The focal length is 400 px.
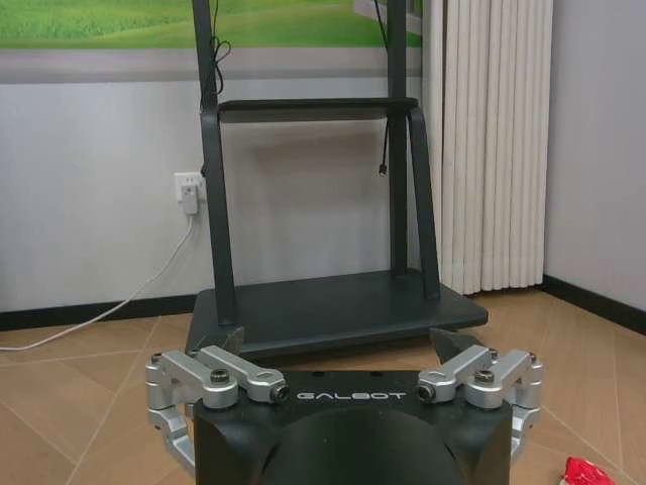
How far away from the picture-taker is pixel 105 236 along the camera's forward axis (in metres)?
1.16

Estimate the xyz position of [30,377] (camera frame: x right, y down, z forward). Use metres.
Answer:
(-0.660, 0.303, 0.899)

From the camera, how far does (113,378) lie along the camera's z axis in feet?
2.88

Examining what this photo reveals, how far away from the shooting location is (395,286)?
44.70 inches

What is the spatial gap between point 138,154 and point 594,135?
1.27 meters

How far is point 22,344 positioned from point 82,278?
22.4 centimetres

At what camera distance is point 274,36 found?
3.686 feet

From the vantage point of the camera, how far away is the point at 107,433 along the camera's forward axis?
2.273 ft

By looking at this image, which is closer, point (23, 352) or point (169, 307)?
point (23, 352)

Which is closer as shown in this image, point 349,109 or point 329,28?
point 349,109

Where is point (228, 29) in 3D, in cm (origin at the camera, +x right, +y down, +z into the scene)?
(-25.0, -60.9, 110.0)

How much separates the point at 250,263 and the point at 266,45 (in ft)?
2.11

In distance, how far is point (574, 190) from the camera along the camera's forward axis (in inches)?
44.64

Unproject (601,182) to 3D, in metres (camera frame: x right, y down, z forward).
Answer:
(0.767, -0.172, 1.050)

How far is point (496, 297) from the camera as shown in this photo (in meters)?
1.25

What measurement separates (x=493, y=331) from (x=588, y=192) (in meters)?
0.49

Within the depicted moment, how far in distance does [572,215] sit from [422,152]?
530mm

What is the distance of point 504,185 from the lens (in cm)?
117.7

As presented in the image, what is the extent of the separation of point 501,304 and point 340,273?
502 millimetres

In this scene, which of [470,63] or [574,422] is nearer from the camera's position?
[574,422]

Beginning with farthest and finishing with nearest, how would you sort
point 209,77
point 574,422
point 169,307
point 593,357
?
point 169,307 → point 209,77 → point 593,357 → point 574,422

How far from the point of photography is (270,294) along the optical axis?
3.653 ft

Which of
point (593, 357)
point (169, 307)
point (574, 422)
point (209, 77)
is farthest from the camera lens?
point (169, 307)
